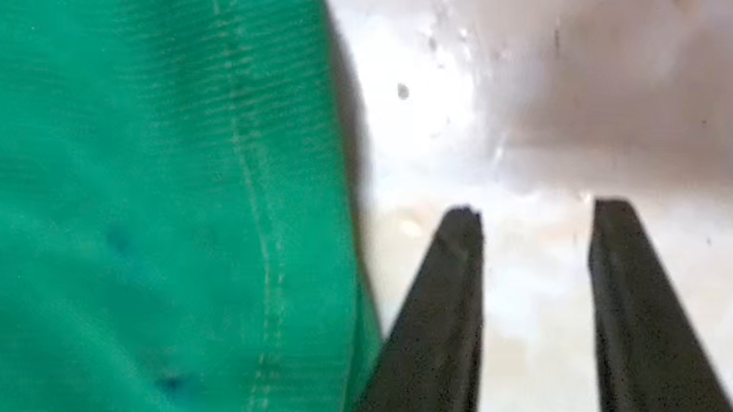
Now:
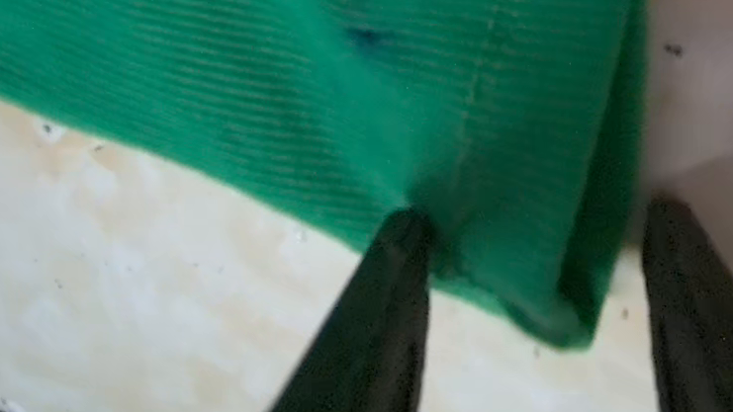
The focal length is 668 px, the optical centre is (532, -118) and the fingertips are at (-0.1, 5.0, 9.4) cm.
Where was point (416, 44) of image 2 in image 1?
[209, 382]
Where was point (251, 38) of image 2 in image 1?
[82, 395]
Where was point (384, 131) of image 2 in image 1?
out of view
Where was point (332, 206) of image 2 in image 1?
out of view
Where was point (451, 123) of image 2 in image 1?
out of view
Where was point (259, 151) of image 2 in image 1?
out of view
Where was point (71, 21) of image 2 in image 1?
out of view
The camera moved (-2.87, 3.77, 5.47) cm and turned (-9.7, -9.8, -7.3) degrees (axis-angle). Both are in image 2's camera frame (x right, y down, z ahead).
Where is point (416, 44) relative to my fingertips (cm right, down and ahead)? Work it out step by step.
In image 1: (209, 382)
Lens distortion: small, but non-square pixels can throw off triangulation
Depth by eye ~ 8.8 cm
Right of the camera = (x - centre x) * depth / focal length = (416 - 532) * 8.8 / 668 = -1.5 cm
Down from the camera = (y - centre y) * depth / focal length = (44 - (-118)) * 8.8 / 668 = 2.1 cm
Offset = (right, down, depth) - fingertips = (-1.5, 2.1, 8.8) - (-0.1, 5.0, 9.4) = (-1.4, -2.9, -0.6) cm
Between the fingers? no
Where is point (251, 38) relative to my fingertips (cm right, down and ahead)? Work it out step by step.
In image 1: (82, 395)
Lens distortion: small, but non-square pixels can throw off triangulation
Depth by eye ~ 9.8 cm
Right of the camera = (x - centre x) * depth / focal length = (251 - 532) * 9.8 / 668 = -4.1 cm
Down from the camera = (y - centre y) * depth / focal length = (38 - (-118)) * 9.8 / 668 = 2.3 cm
Offset = (right, down, depth) - fingertips = (-4.1, 2.3, 9.8) - (-0.1, 5.0, 9.4) = (-4.0, -2.7, 0.4) cm
Between the fingers? no
